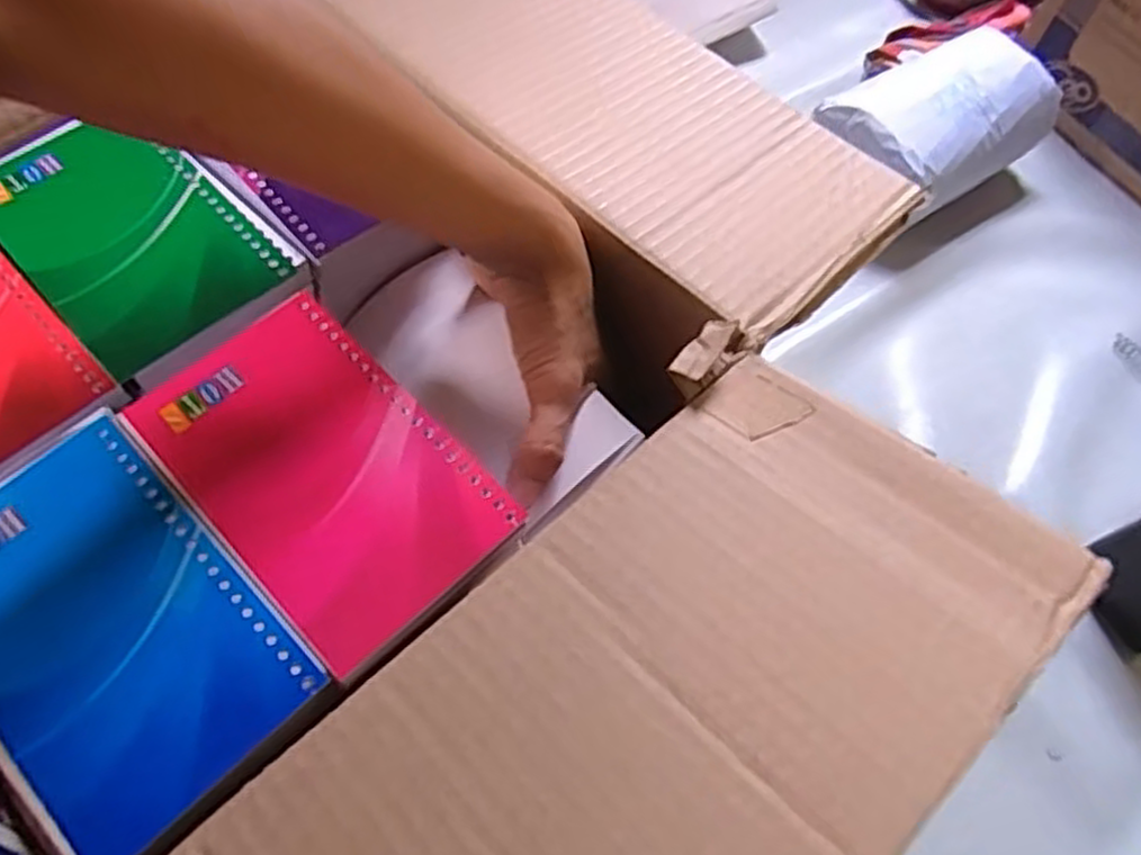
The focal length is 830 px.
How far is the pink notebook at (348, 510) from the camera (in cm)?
29.3
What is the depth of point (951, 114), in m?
0.688
